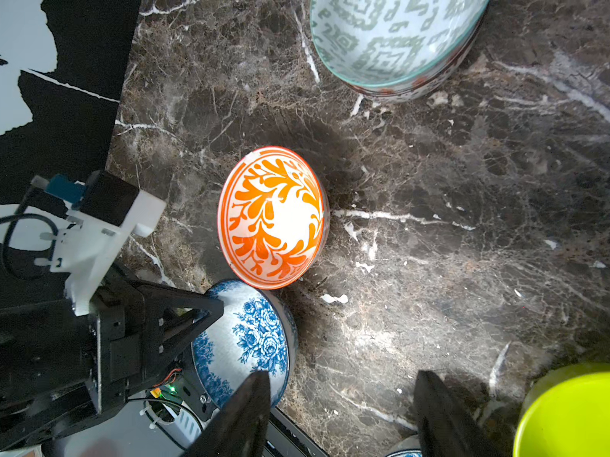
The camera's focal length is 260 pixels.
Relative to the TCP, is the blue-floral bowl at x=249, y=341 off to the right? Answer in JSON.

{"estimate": false}

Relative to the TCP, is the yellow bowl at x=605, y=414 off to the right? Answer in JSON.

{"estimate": true}

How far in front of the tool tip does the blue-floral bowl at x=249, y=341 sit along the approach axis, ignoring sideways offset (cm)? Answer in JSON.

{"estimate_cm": 13.5}

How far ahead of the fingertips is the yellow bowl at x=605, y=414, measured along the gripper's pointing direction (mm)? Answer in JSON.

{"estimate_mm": 39}

